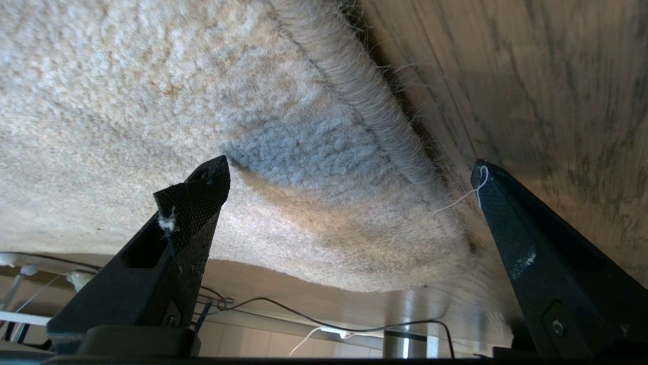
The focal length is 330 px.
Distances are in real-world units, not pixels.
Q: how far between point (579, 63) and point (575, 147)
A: About 35 mm apart.
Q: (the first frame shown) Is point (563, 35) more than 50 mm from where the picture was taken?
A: Yes.
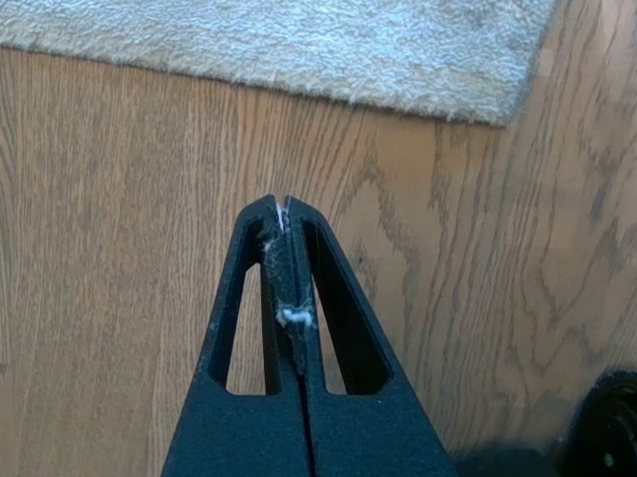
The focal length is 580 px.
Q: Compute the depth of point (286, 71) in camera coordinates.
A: 400 mm from the camera.
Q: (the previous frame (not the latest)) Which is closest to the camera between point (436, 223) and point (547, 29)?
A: point (547, 29)
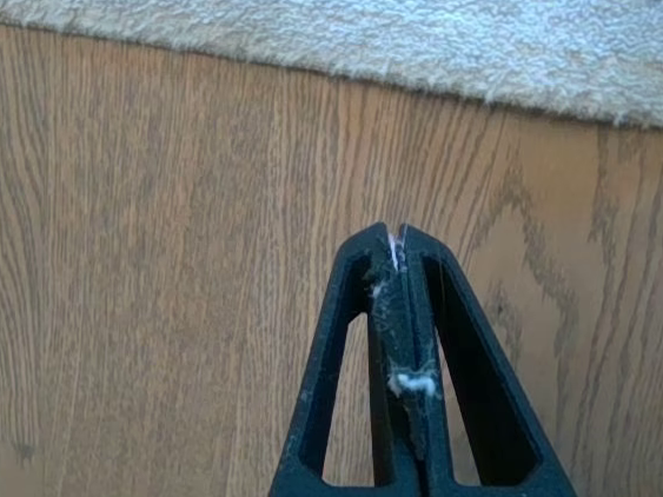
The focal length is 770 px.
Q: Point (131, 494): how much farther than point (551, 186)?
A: By about 92 mm.
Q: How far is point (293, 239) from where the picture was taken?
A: Estimated at 462 mm.
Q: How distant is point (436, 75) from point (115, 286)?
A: Just about 233 mm.
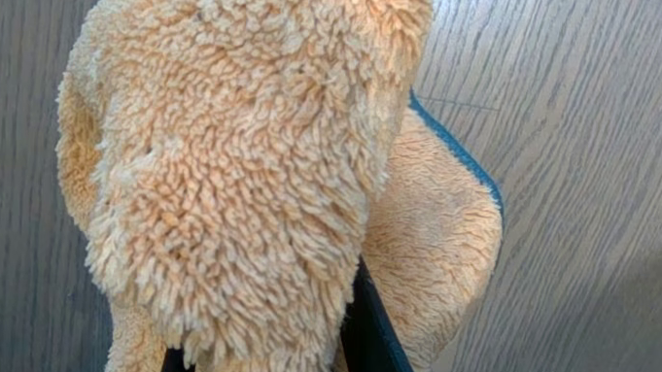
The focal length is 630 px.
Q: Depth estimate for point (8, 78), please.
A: Depth: 386 mm.
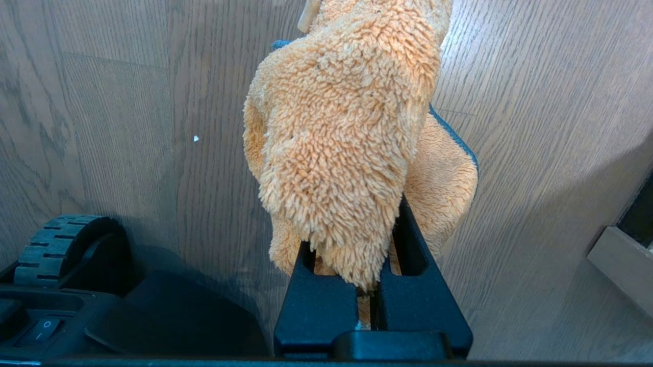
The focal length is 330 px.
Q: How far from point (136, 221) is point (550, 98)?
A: 585 mm or so.
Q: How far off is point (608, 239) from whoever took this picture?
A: Roughly 450 mm.
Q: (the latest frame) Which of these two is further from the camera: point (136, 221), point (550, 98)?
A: Point (136, 221) lies farther out.
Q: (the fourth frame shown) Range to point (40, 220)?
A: About 422 mm.
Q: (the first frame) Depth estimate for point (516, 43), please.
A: That's 75 mm.
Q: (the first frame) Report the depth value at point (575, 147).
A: Somewhere near 101 mm.
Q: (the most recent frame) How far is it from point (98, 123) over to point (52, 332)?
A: They're about 258 mm apart.
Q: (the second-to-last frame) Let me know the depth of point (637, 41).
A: Point (637, 41) sits about 433 mm away.
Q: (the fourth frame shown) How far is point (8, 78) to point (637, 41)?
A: They're about 400 mm apart.
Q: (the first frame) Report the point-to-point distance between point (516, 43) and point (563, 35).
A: I'd say 9 mm.
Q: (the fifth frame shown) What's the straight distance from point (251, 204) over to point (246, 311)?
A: It comes to 178 mm.
